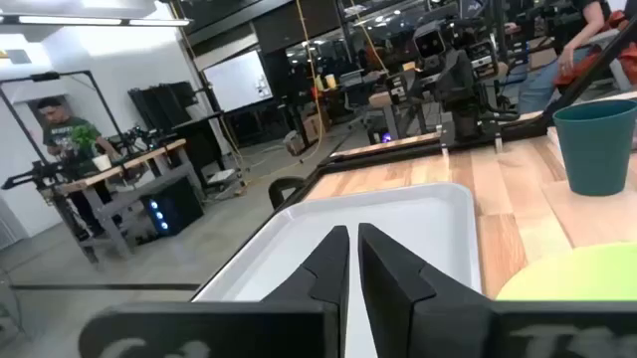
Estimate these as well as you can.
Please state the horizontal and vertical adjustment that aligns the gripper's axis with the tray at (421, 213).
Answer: 148 millimeters to the right; 166 millimeters down
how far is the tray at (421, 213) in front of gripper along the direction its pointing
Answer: 370 millimeters
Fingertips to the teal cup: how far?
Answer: 414 millimeters
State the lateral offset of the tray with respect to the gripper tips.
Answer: 148 millimeters to the right
